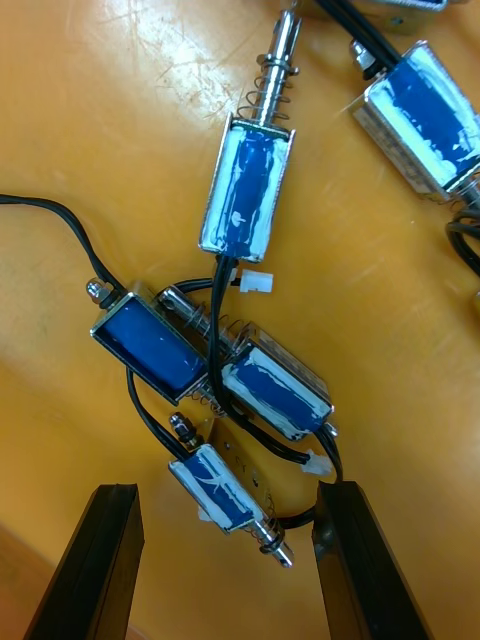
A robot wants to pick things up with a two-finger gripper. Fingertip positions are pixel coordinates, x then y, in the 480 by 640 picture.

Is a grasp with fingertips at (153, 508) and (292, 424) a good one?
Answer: No

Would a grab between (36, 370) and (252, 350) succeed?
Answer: No

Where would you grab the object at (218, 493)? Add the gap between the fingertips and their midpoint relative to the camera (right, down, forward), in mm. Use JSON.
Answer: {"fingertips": [[176, 487], [261, 444]], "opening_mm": 31, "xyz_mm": [-4, 48, 119]}

